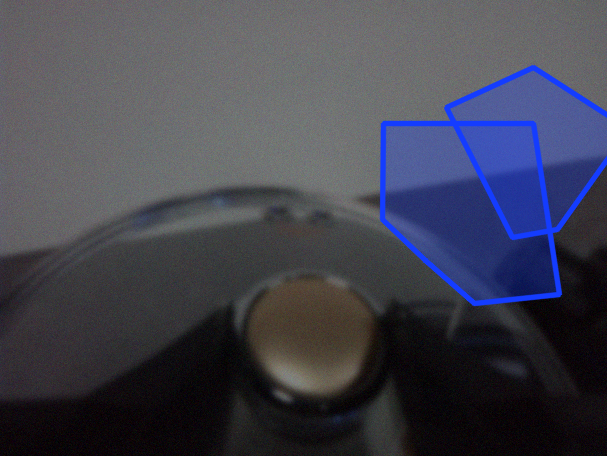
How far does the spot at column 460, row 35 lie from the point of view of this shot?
75.1 cm.
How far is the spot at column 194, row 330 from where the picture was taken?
11.0 cm.
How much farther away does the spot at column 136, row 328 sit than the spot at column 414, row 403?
6.9 cm.
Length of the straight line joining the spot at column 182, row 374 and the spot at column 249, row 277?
10.1 cm.
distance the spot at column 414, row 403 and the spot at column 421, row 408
0.4 cm.
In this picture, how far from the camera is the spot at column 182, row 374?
9.0 cm.
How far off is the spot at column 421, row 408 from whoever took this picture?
10.1 cm.
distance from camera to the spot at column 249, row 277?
19.1 cm.
